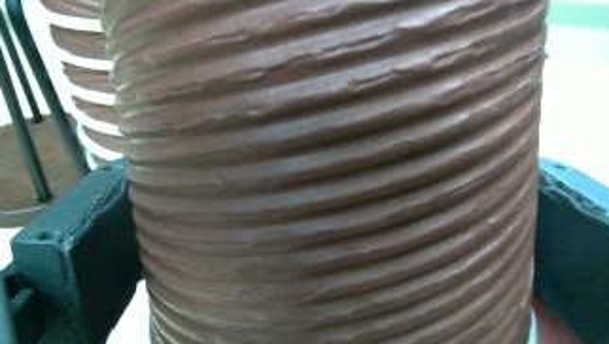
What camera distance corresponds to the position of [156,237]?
0.208ft

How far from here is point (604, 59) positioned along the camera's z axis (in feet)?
4.625

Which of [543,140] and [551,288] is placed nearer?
[551,288]

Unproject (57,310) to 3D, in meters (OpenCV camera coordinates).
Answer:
(-0.040, 0.022, 0.066)

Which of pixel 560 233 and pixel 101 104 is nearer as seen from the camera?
pixel 560 233

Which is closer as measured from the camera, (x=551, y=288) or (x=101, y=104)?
(x=551, y=288)

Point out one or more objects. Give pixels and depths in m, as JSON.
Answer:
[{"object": "cup", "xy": [330, 114], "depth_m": 0.048}]

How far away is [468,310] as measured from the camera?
0.204 feet

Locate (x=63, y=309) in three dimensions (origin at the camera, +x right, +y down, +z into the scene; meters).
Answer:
(-0.039, 0.022, 0.065)

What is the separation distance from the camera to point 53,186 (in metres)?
0.229

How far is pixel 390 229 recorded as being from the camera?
5.4 cm

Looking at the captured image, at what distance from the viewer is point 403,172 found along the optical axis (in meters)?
0.052

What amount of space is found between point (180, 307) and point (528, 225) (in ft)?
0.186

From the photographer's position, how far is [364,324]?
0.190ft

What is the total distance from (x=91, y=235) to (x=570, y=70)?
51.0 cm

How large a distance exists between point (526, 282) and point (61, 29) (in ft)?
0.531

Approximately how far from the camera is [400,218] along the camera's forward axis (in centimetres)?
5.4
